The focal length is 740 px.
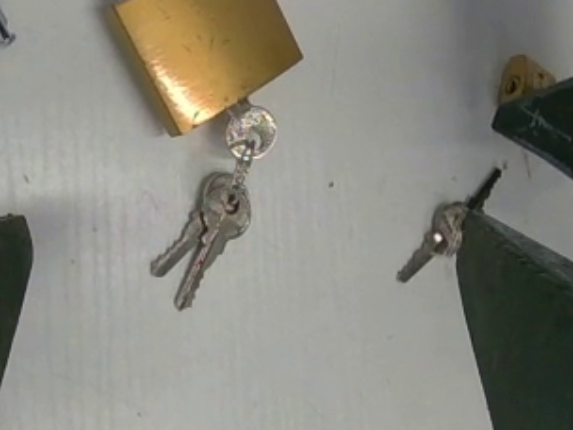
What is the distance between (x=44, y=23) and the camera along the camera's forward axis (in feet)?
0.690

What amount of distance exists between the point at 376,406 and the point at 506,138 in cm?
12.2

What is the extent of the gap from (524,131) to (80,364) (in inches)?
7.75

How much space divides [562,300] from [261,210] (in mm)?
164

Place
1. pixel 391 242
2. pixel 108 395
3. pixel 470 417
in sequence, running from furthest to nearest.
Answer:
pixel 470 417 > pixel 391 242 > pixel 108 395

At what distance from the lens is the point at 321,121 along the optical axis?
276mm

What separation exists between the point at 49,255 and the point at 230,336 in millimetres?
70

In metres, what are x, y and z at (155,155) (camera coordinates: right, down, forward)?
(-0.042, -0.019, 0.234)

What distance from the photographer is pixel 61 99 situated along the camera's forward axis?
214 mm

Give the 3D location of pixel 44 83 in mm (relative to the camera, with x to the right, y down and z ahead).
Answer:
(-71, -39, 211)

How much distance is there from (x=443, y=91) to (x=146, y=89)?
14.1 centimetres

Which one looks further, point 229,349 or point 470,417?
point 470,417

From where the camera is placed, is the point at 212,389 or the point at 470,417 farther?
the point at 470,417

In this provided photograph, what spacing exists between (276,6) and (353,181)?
7.6 cm

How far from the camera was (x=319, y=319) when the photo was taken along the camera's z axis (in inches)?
10.90

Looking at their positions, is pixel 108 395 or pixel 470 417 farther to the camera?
pixel 470 417

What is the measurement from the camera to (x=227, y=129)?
9.87 inches

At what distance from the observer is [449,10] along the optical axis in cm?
31.9

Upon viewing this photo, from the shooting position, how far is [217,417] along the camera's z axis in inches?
9.87

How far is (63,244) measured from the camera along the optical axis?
216 millimetres

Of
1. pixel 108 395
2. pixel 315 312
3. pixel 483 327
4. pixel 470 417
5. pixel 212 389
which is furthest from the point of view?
pixel 470 417

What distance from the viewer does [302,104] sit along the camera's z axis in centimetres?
27.0

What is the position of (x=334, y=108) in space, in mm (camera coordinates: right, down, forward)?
(18, -41, 280)
